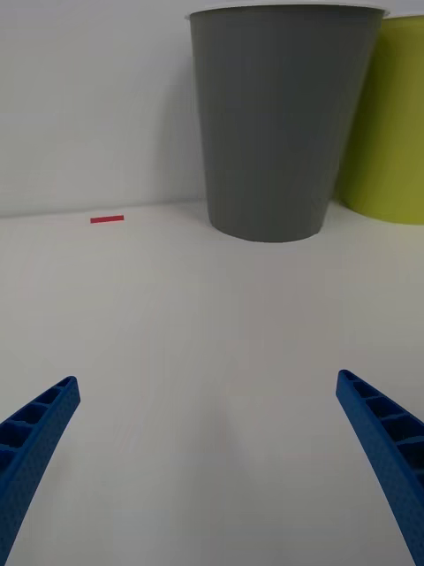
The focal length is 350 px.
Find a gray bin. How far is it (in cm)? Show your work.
Pixel: (277, 109)
Endpoints: (286, 6), (296, 239)
Size in the image = √((296 − 286)² + (239 − 6)²) = 233 px
Physical size ≈ 22.7 cm
Depth = focal length × physical size ÷ size in the image = 350 × 22.7 ÷ 233 = 34.1 cm
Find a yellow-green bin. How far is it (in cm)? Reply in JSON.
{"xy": [383, 164], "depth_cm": 44.7}
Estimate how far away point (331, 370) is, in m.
0.242
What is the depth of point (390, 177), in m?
0.449
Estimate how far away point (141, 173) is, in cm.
50.8
